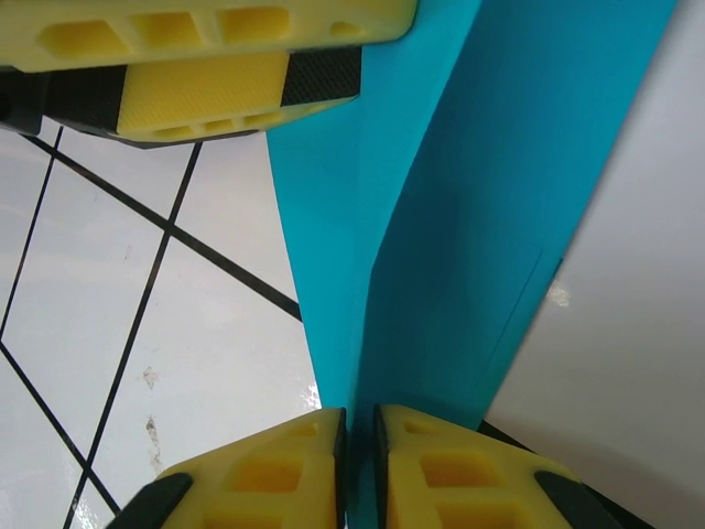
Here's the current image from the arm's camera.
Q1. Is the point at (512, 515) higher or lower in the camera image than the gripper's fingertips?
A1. Lower

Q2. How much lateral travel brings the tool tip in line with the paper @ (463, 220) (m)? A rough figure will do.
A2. Right by 0.02 metres

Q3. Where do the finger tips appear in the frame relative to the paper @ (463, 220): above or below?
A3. Below

